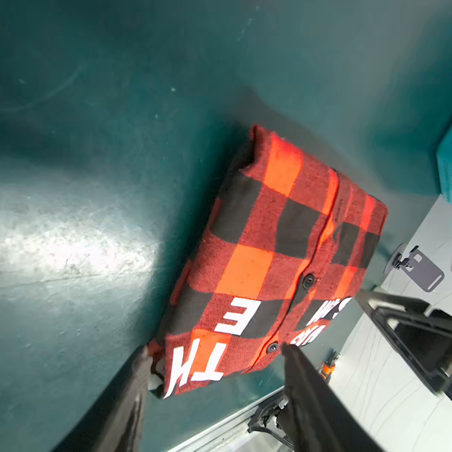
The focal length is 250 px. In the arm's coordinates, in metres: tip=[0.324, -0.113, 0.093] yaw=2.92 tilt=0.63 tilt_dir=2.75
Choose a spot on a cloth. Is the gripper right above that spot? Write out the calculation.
Cloth: pixel (273, 274)
Where the gripper would land: (131, 244)
Error right in the image ≈ 0.088 m
Error up in the image ≈ -0.041 m
Image right, in the arm's axes = (cos(yaw), sin(yaw)) = (cos(2.92), sin(2.92)) = (-0.976, 0.220)
Image up, in the arm's axes = (-sin(yaw), cos(yaw)) = (-0.220, -0.976)
Move = error right × image right + error up × image up = 0.088 × (-0.976, 0.220) + (-0.041) × (-0.220, -0.976) = (-0.077, 0.059) m
Goal = tip + move = (0.324, -0.113) + (-0.077, 0.059) = (0.247, -0.054) m
Length of the move = √((-0.077)² + 0.059²) = 0.097 m
Lined up (within 0.02 m)? 0.097 ≥ 0.02, so no
